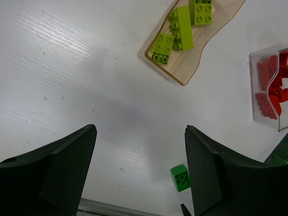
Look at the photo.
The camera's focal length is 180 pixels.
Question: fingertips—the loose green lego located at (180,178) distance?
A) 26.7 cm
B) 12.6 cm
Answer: A

